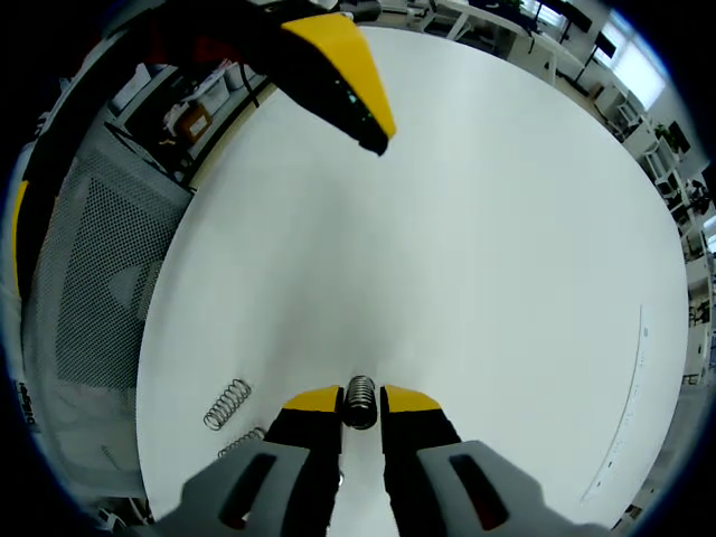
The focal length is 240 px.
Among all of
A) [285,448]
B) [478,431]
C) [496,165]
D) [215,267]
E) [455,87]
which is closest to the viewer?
[285,448]

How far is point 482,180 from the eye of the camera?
0.595ft

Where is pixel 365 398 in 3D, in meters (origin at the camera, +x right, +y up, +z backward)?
(0.001, -0.058, -0.102)

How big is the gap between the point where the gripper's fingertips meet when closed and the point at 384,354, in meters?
0.029

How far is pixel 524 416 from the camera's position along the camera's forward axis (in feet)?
0.435

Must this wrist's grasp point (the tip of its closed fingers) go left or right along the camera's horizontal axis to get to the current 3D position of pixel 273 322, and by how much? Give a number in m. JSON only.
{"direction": "left", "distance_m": 0.067}

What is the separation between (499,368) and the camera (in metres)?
0.144

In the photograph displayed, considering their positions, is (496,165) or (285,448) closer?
(285,448)

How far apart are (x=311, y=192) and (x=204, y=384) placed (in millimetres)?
180

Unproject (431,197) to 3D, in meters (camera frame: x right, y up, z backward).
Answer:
(0.055, 0.064, -0.177)

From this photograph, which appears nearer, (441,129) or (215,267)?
(215,267)

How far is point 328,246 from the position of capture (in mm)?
168

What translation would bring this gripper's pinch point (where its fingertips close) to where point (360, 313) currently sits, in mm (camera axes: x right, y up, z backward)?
(-5, 37, -31)

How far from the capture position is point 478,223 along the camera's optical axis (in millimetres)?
171

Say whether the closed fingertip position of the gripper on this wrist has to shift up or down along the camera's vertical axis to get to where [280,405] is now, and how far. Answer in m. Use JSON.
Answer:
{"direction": "down", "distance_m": 0.029}

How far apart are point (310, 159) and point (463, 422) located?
247 millimetres

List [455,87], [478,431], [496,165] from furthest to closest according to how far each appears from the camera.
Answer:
[455,87]
[496,165]
[478,431]

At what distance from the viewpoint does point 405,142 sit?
19.2cm

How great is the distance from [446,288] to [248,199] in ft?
0.578

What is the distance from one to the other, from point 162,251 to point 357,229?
8.24 inches

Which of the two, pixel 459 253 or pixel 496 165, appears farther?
pixel 496 165

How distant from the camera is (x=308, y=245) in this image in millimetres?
169

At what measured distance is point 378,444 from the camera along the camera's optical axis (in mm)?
134

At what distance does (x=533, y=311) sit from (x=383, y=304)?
0.408 feet

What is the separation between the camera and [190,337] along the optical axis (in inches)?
6.01

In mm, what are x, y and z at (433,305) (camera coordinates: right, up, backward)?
(49, -20, -157)

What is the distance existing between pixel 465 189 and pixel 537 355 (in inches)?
5.98
